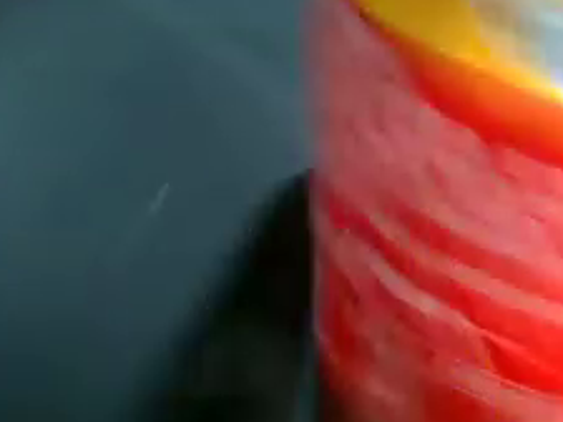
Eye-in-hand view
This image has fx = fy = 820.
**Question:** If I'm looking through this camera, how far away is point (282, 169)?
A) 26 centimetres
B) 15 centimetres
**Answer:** A)

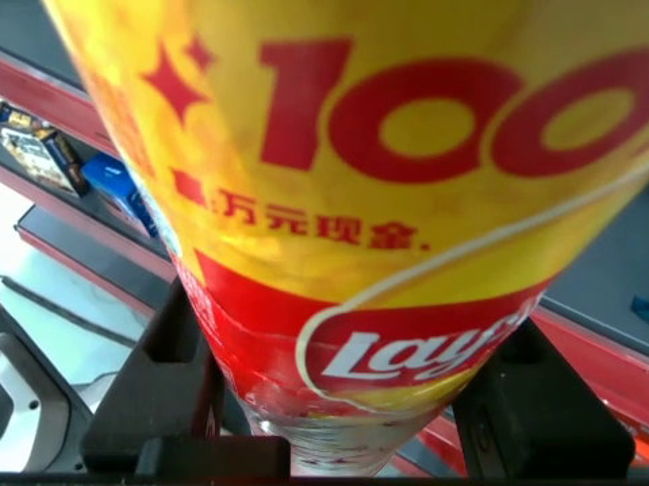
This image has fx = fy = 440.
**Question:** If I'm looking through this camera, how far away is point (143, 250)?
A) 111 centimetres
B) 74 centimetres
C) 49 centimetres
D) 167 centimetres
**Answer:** B)

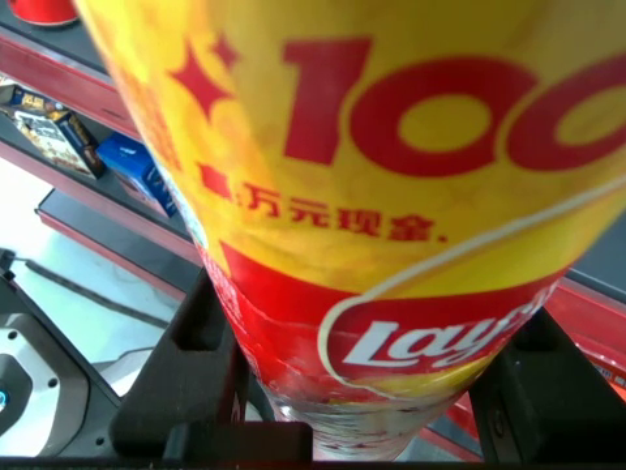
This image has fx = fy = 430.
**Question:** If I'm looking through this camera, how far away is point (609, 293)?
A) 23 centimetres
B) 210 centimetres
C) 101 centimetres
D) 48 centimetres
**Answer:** A)

